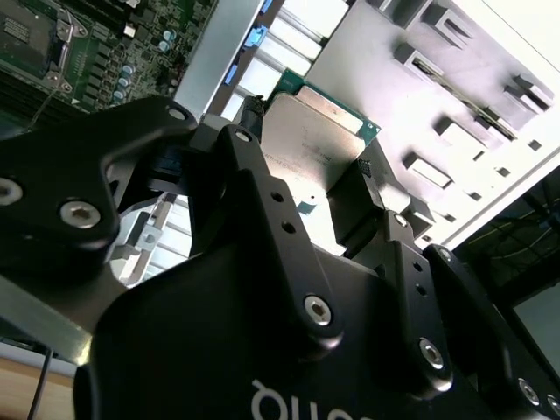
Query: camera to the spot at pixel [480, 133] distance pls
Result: About 35.7 cm
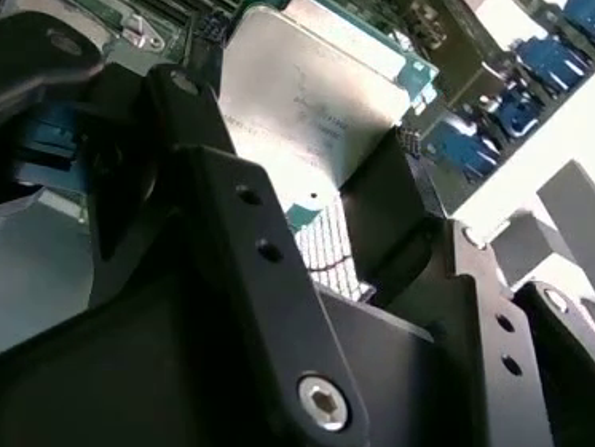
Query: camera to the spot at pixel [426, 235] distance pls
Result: About 13.4 cm
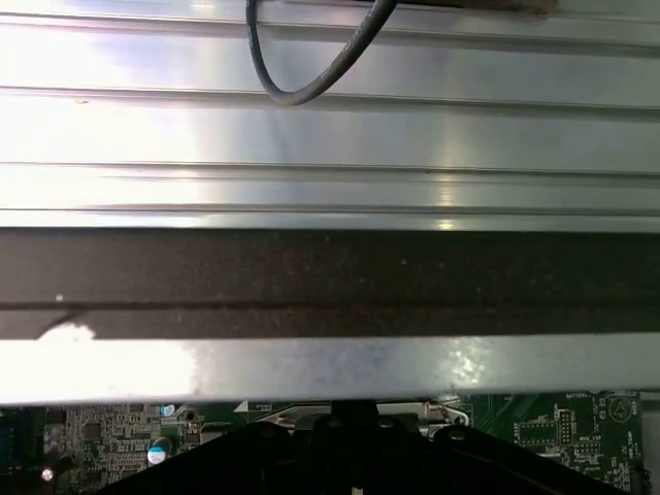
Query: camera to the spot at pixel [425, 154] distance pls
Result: About 24.5 cm
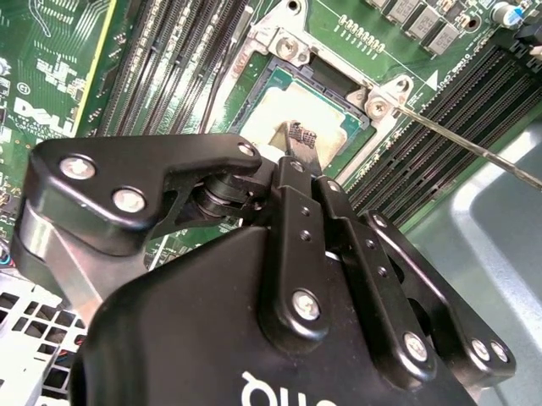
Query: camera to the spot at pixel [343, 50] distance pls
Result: About 13.6 cm
